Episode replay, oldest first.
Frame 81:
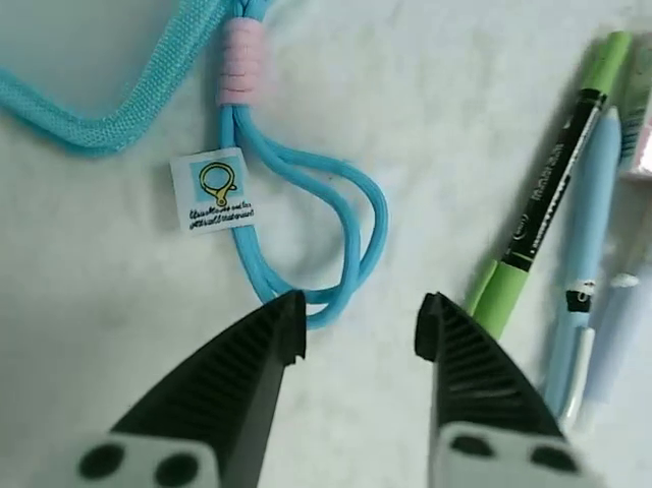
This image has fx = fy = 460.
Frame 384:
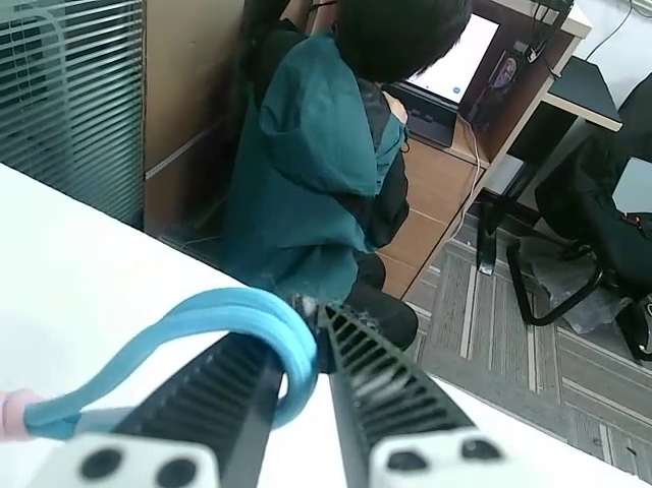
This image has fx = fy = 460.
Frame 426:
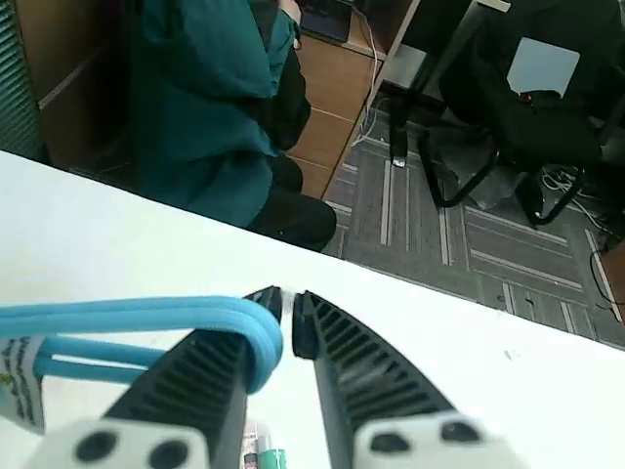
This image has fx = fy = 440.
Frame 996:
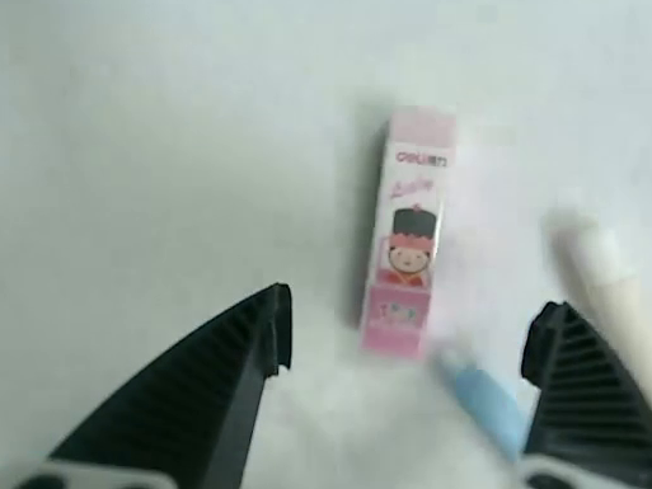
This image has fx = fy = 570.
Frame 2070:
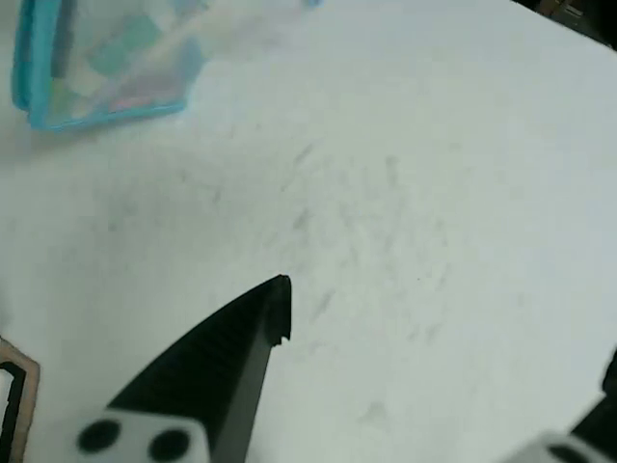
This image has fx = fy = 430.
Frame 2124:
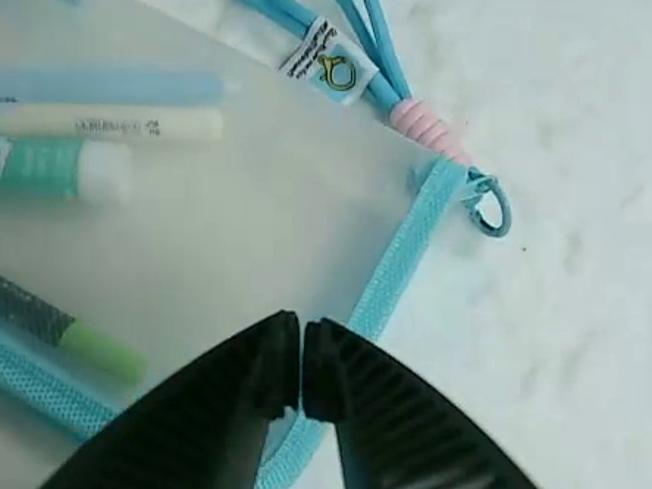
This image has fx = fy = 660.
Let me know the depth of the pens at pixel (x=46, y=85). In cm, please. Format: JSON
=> {"value_cm": 22.1}
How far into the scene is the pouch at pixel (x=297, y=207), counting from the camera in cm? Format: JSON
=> {"value_cm": 22.5}
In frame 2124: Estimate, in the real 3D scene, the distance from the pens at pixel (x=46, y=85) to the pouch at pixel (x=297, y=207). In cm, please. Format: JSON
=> {"value_cm": 9.2}
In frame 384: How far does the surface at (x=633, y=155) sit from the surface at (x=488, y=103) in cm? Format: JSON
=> {"value_cm": 58.3}
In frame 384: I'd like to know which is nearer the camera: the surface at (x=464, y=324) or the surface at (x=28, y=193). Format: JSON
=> {"value": "surface at (x=28, y=193)"}
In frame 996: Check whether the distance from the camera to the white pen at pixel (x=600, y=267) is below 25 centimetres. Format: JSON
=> {"value": true}
